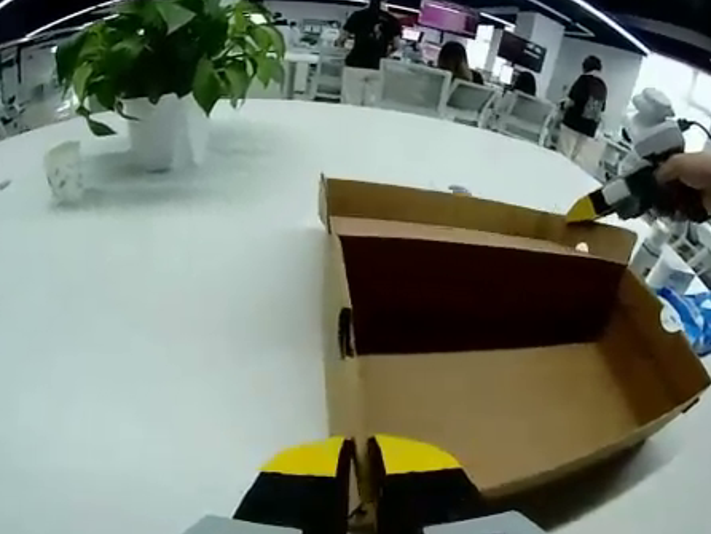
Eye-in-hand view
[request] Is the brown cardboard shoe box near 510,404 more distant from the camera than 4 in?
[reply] Yes.
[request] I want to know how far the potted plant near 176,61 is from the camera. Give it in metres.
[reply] Its depth is about 0.320 m.
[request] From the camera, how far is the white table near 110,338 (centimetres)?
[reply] Looks like 21.7 cm.
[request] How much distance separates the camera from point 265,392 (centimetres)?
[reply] The depth is 21.0 cm.
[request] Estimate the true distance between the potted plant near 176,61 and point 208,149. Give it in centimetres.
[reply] 23.2 cm
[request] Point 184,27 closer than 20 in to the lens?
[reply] Yes.
